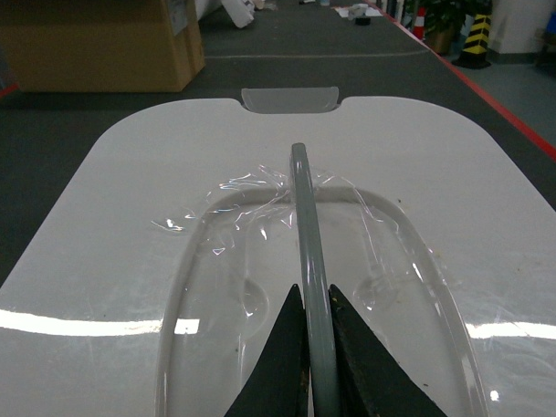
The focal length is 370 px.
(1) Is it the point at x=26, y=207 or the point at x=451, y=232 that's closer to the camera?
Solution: The point at x=451, y=232.
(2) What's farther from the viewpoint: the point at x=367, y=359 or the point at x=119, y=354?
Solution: The point at x=119, y=354.
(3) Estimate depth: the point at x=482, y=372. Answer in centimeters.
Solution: 11.0cm.
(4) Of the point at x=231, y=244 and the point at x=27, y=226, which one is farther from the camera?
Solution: The point at x=27, y=226.
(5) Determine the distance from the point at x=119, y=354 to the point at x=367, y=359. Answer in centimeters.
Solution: 8.5cm.
